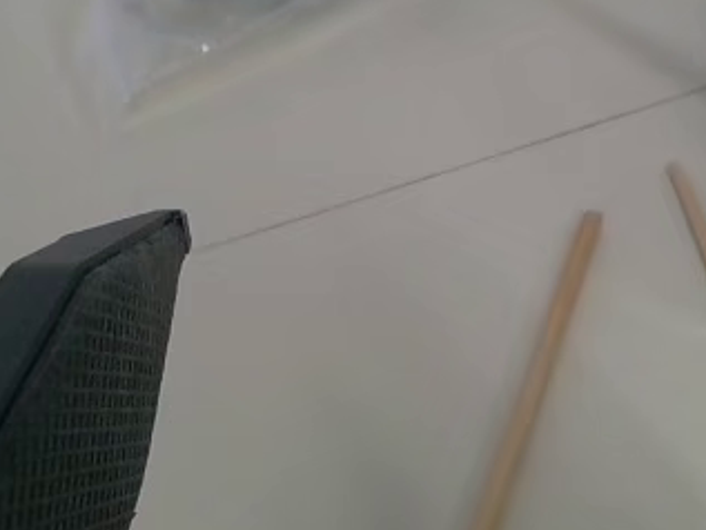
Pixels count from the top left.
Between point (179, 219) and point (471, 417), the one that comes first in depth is point (179, 219).
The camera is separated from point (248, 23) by 44.3cm.
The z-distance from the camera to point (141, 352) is 8.8cm.
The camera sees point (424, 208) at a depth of 34.1cm.
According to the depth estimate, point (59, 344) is 7.0cm from the camera.
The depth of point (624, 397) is 26.9cm.
